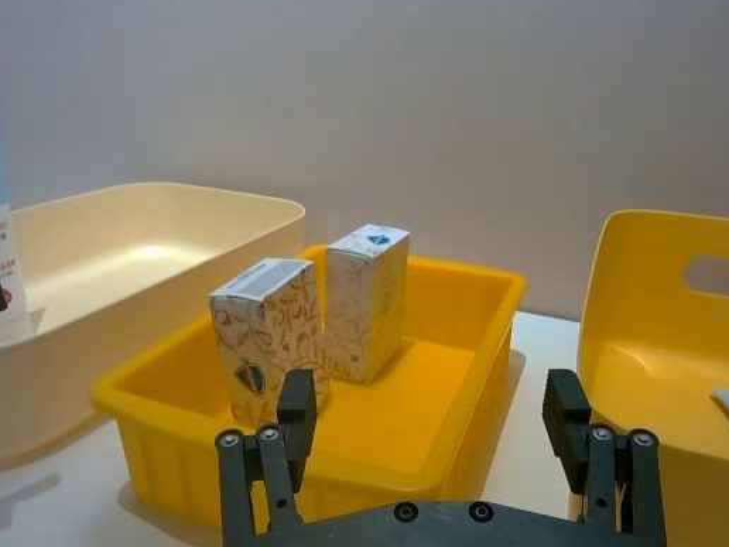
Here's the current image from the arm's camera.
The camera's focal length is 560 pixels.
Of the two, the surface at x=498, y=232 and the surface at x=365, y=400, which one is farther back? -> The more distant is the surface at x=498, y=232.
Estimate the camera's range to the surface at x=565, y=259. -> Roughly 0.484m from the viewpoint.
Depth of the surface at x=724, y=139 from the viewer? -> Around 0.399m.
closer one? the surface at x=396, y=277 / the surface at x=475, y=479 -> The surface at x=475, y=479, I think.
At what distance from the camera does the surface at x=588, y=9 appear? -> It's 0.409m away.
